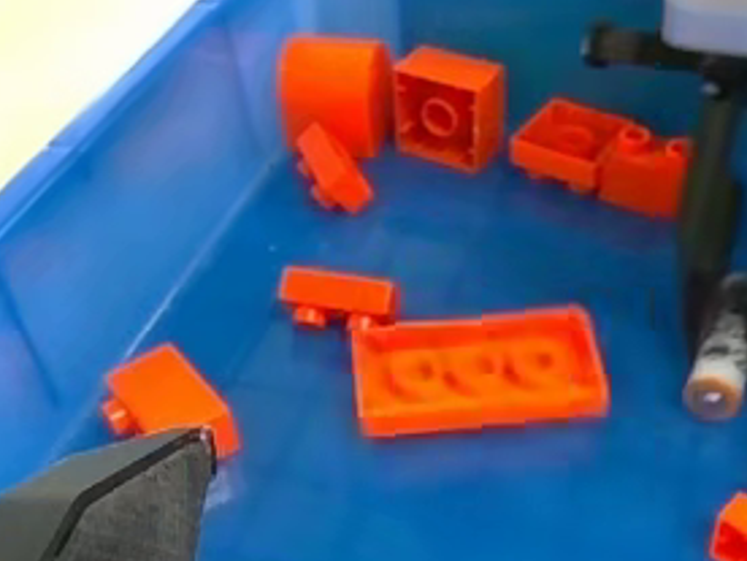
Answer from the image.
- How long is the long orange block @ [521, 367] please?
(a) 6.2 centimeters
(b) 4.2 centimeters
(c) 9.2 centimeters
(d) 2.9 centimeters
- a
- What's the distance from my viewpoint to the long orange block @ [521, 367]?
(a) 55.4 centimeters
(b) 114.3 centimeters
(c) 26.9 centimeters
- c
